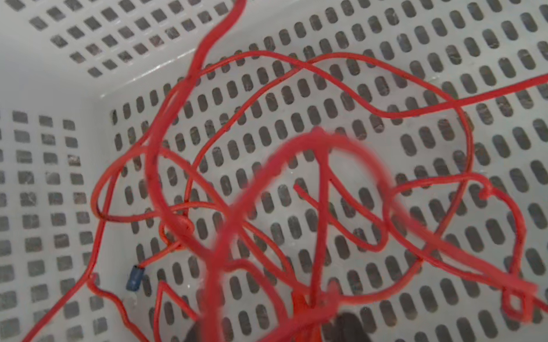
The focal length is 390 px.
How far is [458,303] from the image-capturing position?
18.3 centimetres

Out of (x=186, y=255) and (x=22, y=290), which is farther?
(x=186, y=255)

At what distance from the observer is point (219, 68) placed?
0.22 m

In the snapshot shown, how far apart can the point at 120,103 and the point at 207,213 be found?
88 millimetres

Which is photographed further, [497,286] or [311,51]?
[311,51]

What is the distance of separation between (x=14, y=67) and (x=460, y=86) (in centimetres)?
22.7

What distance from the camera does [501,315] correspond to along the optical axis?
0.587 ft

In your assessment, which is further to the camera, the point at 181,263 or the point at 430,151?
the point at 181,263

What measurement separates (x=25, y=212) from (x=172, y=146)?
0.253 feet

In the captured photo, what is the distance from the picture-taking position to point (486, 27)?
0.19m

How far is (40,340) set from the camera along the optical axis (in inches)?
6.95

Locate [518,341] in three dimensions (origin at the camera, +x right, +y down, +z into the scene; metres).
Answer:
(0.103, 0.066, 0.176)

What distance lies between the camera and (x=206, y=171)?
217 mm

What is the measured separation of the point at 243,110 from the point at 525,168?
5.47 inches

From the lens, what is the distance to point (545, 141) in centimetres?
18.1

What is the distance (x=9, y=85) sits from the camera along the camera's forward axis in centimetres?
19.4

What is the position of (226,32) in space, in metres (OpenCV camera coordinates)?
(-0.028, -0.077, 0.222)

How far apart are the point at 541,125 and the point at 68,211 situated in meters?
0.23

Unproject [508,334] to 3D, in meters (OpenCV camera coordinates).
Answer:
(0.099, 0.063, 0.177)

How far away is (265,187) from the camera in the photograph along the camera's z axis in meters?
0.20

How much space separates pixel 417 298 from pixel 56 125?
0.20m
